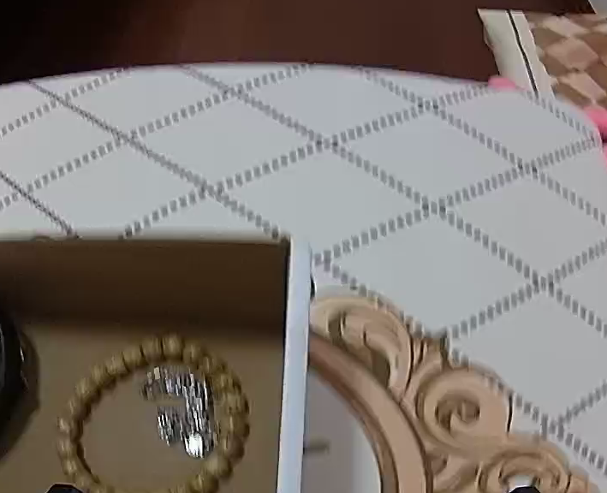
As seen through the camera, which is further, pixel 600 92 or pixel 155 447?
pixel 600 92

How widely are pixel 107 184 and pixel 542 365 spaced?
22.9 centimetres

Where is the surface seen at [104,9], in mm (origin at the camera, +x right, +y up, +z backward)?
(-441, 562, -1069)

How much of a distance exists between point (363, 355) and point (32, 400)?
0.482 ft

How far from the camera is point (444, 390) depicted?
20.9 cm

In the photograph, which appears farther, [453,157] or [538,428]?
[453,157]

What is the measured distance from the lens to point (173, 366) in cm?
21.0

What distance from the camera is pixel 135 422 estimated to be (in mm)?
200

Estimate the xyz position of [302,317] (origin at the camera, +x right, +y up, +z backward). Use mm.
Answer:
(0, -20, -148)

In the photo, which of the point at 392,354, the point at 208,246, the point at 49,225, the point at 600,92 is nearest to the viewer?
the point at 208,246

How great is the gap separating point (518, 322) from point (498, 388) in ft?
0.109

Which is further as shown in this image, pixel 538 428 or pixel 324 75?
pixel 324 75

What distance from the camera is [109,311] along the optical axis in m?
0.208

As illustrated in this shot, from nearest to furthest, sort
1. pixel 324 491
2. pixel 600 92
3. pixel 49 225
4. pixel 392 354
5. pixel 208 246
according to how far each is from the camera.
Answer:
pixel 208 246, pixel 324 491, pixel 392 354, pixel 49 225, pixel 600 92

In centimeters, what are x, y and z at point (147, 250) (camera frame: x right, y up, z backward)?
(-5.1, 0.0, -16.8)

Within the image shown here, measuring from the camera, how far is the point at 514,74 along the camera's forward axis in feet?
2.087

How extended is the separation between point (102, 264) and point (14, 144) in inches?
6.36

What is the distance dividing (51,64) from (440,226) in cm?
101.3

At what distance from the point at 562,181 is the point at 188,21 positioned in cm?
95.9

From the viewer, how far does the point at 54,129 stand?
0.929ft

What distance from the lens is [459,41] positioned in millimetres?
1011

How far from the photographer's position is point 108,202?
0.255 meters

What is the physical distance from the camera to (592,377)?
0.692 ft
